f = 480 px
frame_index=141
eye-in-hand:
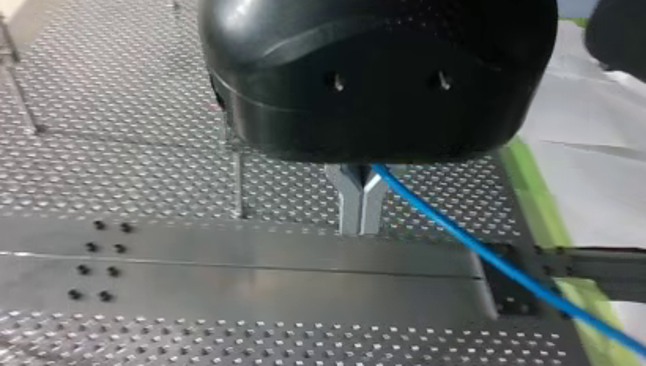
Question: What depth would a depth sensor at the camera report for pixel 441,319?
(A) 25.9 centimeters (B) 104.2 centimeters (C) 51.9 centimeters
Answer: (C)

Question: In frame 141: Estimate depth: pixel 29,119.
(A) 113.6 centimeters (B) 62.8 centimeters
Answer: (B)

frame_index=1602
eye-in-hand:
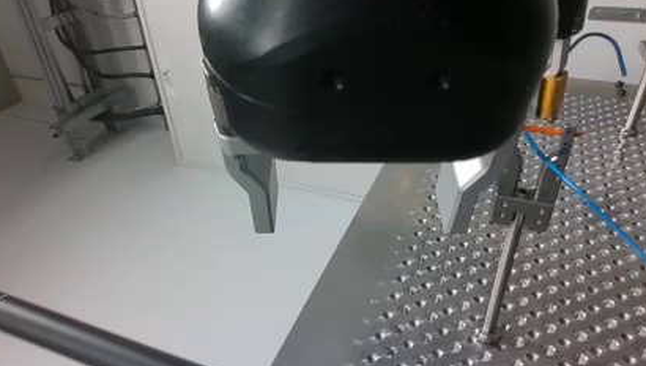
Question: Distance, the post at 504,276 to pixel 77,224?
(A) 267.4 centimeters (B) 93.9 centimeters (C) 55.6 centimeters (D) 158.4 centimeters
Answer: (D)

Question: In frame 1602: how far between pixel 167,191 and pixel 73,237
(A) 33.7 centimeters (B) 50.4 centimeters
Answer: (A)

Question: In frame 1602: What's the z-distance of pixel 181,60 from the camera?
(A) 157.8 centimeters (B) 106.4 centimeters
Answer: (A)

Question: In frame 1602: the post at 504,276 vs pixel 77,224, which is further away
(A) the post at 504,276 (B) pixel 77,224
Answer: (B)

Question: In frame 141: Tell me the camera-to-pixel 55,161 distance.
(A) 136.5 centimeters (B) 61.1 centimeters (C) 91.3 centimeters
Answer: (B)

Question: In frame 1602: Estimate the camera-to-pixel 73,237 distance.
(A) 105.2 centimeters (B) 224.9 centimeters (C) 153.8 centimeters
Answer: (C)

